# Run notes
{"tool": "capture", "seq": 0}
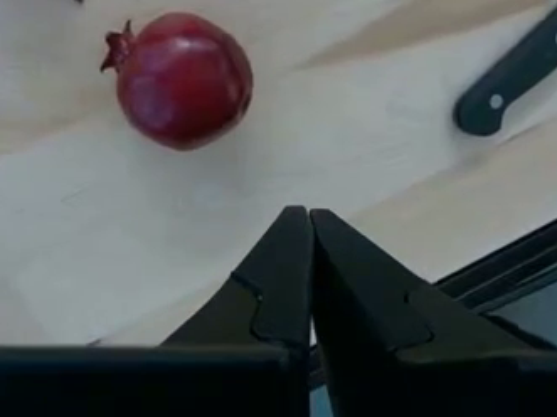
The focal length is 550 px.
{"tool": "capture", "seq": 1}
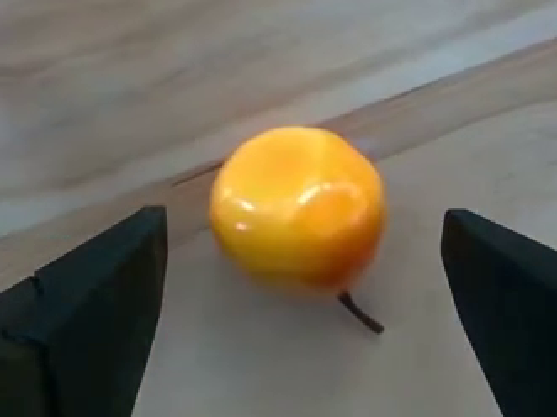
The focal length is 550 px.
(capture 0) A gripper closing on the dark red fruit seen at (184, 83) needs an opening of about 1.8 in.
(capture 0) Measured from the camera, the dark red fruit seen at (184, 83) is 7.0 in away.
